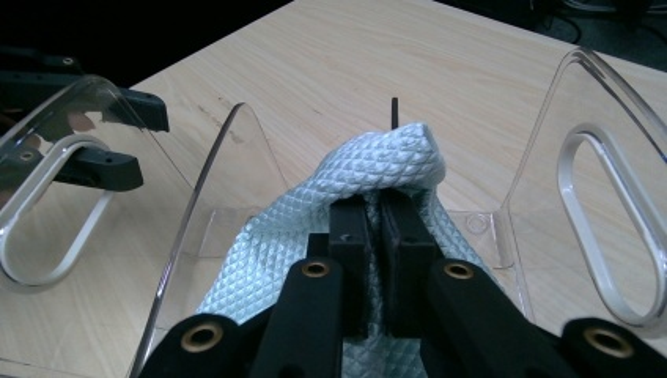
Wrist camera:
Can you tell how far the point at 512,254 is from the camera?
0.241 metres
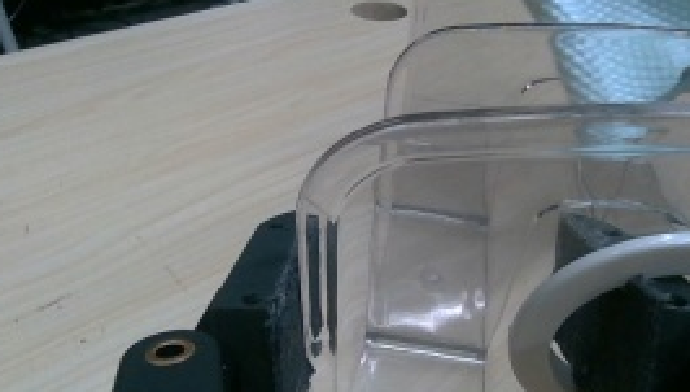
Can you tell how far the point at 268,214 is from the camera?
0.278 metres
